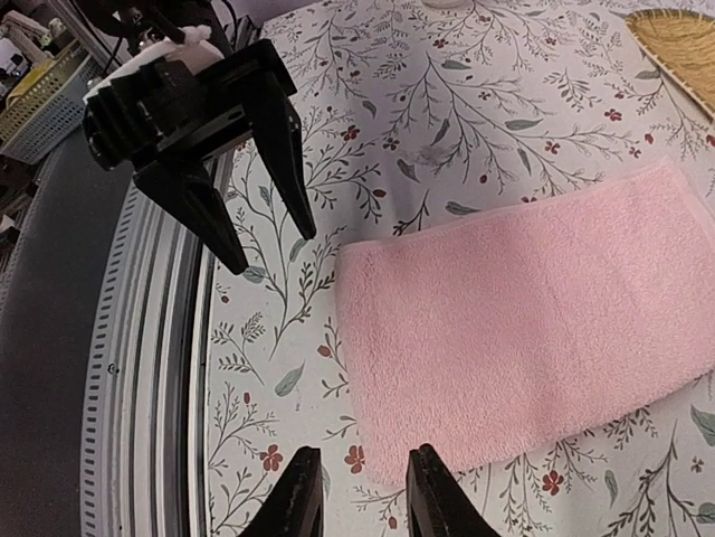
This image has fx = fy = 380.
How far is the pink towel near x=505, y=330 from the end effector fingertips, in centimetres? Answer: 16.7 cm.
